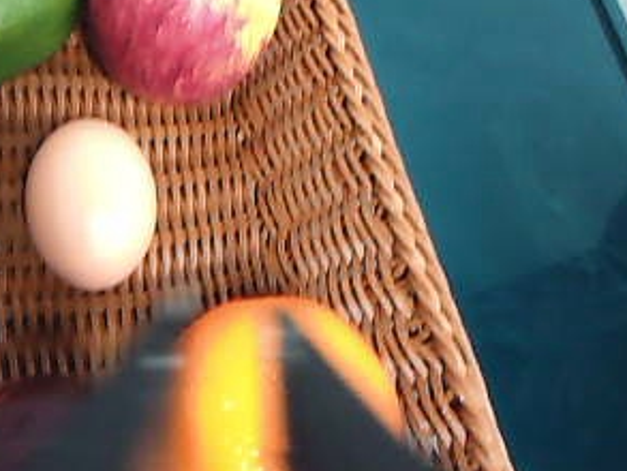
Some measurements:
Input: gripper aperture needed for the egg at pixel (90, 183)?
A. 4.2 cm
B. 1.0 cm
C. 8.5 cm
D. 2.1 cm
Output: A.
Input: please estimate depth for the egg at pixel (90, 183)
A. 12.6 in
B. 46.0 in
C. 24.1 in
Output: A.
